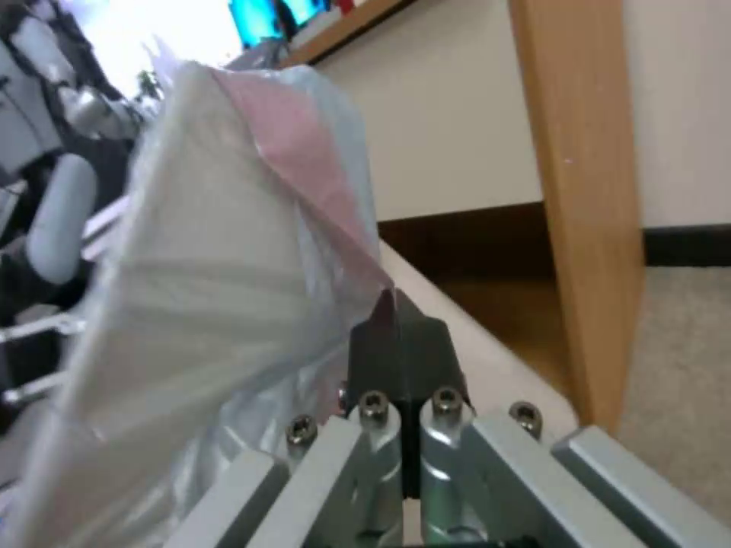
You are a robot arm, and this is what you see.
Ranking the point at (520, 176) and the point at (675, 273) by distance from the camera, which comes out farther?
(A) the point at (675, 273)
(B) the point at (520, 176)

(A) the point at (675, 273)

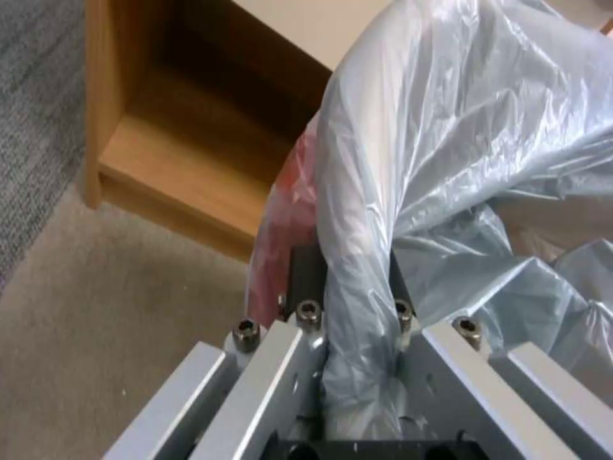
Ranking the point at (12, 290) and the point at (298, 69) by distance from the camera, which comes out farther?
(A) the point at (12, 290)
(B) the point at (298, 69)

(B) the point at (298, 69)

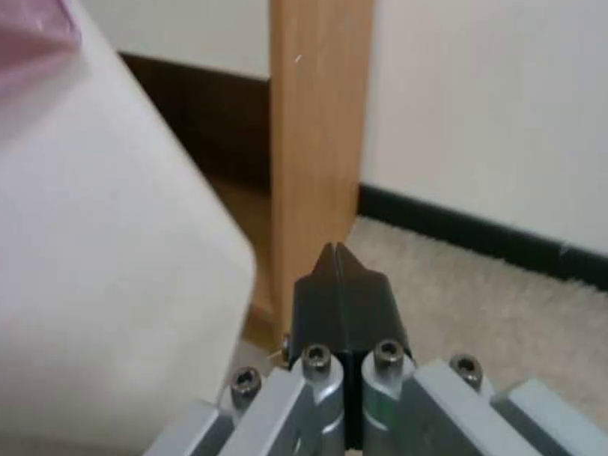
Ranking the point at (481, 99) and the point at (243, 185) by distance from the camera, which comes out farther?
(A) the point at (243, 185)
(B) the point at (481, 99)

(A) the point at (243, 185)

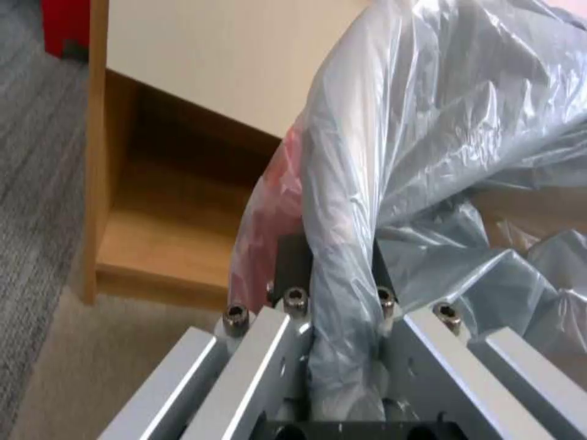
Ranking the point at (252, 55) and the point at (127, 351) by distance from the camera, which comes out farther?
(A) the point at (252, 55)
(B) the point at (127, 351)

(B) the point at (127, 351)

